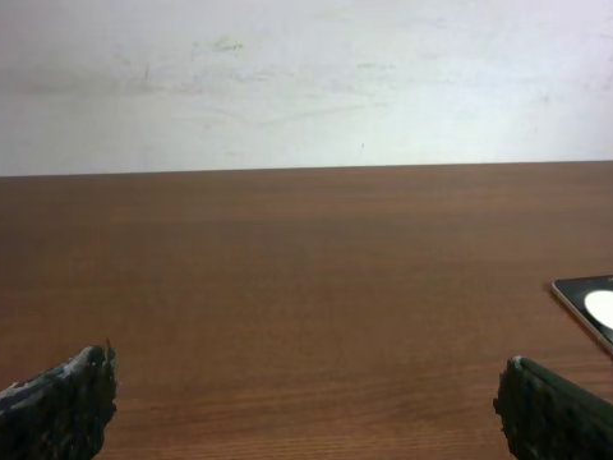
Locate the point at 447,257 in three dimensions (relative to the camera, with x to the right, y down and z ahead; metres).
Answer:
(0.146, 0.028, 0.424)

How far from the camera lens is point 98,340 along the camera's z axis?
332 millimetres

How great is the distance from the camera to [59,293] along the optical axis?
0.382 m

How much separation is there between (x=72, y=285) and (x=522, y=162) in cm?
63.4

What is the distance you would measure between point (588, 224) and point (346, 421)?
395mm

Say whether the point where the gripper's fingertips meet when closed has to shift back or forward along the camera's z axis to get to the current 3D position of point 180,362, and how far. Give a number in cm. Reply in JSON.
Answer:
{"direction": "forward", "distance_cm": 21.7}

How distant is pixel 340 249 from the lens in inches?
17.31

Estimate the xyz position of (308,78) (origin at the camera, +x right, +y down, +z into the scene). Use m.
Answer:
(0.003, -0.205, 0.560)

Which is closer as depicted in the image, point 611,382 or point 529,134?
point 611,382

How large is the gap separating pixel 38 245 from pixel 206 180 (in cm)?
21.9

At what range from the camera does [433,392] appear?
0.287 m

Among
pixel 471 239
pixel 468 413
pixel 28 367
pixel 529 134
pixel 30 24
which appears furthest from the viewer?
pixel 529 134

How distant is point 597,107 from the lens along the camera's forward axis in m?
0.605

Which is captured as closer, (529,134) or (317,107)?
(317,107)

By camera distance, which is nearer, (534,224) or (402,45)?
(534,224)

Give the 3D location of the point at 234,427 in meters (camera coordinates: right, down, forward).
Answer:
(-0.046, 0.127, 0.266)

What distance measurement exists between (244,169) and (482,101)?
0.359 m

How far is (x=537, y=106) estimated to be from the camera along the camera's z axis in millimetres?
598

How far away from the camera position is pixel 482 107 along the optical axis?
59.4 centimetres

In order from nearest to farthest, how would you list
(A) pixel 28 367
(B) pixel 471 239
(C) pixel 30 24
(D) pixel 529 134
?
(A) pixel 28 367
(B) pixel 471 239
(C) pixel 30 24
(D) pixel 529 134

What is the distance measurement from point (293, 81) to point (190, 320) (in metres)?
0.356

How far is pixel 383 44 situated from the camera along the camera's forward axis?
543 mm

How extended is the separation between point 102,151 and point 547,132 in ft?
2.156

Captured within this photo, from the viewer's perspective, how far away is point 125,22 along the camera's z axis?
0.513 meters

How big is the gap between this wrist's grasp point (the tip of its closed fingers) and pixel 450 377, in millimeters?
238

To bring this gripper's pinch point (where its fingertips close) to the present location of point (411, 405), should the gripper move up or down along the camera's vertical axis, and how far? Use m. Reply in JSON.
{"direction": "down", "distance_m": 0.085}

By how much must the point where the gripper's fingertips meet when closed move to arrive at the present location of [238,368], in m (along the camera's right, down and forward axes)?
(-0.051, 0.068, 0.211)
